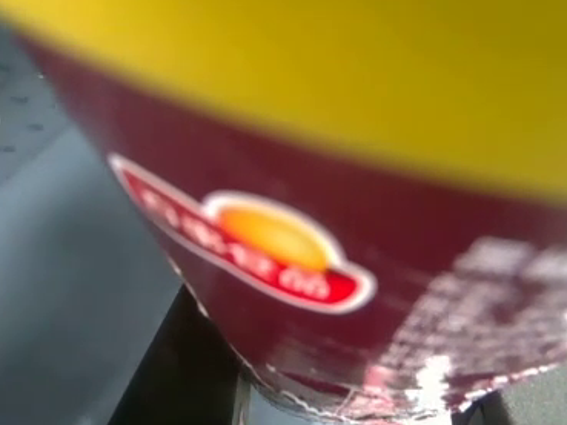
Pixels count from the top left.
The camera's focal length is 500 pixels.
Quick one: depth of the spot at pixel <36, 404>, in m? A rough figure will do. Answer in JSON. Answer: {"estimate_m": 0.25}
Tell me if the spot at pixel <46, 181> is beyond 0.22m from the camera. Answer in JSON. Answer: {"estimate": true}
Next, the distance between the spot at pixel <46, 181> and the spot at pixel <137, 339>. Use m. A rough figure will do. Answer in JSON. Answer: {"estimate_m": 0.14}
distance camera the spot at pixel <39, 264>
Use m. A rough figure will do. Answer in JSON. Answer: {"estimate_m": 0.31}
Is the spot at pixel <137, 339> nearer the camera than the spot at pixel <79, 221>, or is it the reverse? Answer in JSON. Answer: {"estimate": "spot at pixel <137, 339>"}
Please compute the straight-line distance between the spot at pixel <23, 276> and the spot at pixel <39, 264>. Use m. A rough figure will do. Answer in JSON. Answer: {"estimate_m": 0.01}
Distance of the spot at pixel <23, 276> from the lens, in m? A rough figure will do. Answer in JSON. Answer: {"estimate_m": 0.30}
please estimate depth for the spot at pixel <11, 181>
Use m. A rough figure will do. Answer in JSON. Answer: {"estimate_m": 0.35}
